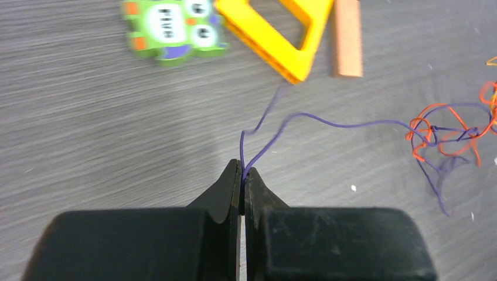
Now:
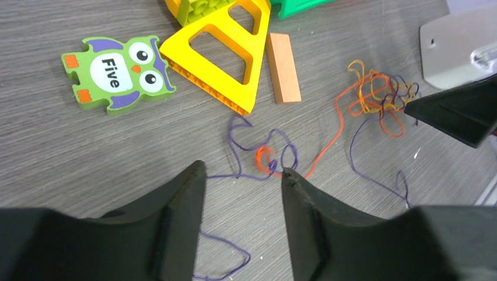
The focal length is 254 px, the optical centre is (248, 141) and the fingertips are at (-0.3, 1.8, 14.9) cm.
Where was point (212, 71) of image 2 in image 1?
[268, 32]
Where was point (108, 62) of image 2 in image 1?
[164, 12]
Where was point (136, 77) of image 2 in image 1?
[189, 30]
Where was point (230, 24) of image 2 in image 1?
out of view
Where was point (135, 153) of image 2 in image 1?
[181, 107]
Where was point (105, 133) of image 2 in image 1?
[156, 83]
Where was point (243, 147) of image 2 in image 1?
[289, 117]
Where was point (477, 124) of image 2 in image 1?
out of view
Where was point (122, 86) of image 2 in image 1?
[175, 37]
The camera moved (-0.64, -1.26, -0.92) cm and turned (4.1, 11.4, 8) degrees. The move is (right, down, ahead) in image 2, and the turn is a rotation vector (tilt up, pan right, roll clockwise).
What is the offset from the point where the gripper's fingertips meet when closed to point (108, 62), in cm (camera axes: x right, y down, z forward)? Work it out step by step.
Match in image 1: (164, 12)
Lens distortion: small
With the camera's turn undone = (164, 12) rotated by (-4.1, -11.4, -8) degrees = (89, 40)
Shift in y = 40 - 62 = -22 px
Pixels from centre = 40 - 141 = -101 px
Depth = (focal length * move down - pixels from centre * move ahead) / shift = (254 * (-1.26) - (-101) * (-0.92)) / (-22) = (-320.04 - 92.92) / (-22) = -412.96 / (-22) = 18.8 cm
Right of the camera = (x - centre x) * depth / focal length = (108 - 248) * 18.8 / 254 = -10.4 cm
Down from the camera = (y - centre y) * depth / focal length = (62 - 141) * 18.8 / 254 = -5.8 cm
From the fingertips = (right, down, depth) - fingertips = (-10.4, -5.8, 18.8) - (-0.3, 1.8, 14.9) = (-10.1, -7.6, 3.9) cm
Between the fingers? no
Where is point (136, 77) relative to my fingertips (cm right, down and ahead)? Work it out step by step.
Match in image 1: (189, 30)
Lens distortion: small
With the camera's turn undone = (189, 30) rotated by (-4.1, -11.4, -8) degrees = (120, 57)
Shift in y = 57 - 77 = -20 px
Pixels from centre = 57 - 141 = -84 px
Depth = (focal length * move down - pixels from centre * move ahead) / shift = (254 * (-1.26) - (-84) * (-0.92)) / (-20) = (-320.04 - 77.28) / (-20) = -397.32 / (-20) = 19.9 cm
Right of the camera = (x - centre x) * depth / focal length = (136 - 248) * 19.9 / 254 = -8.8 cm
Down from the camera = (y - centre y) * depth / focal length = (77 - 141) * 19.9 / 254 = -5.0 cm
From the fingertips = (right, down, depth) - fingertips = (-8.8, -5.0, 19.9) - (-0.3, 1.8, 14.9) = (-8.5, -6.8, 5.0) cm
Between the fingers? no
